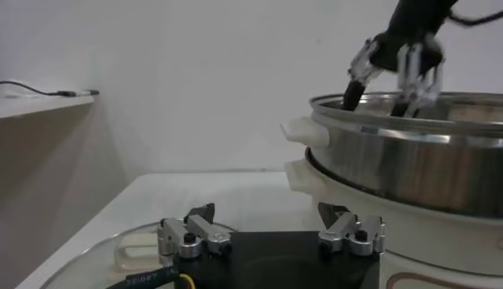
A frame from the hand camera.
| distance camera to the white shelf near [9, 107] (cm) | 44.2 |
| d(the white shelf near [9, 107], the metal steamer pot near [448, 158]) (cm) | 62.5 |
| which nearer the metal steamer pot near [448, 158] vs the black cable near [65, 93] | metal steamer pot |
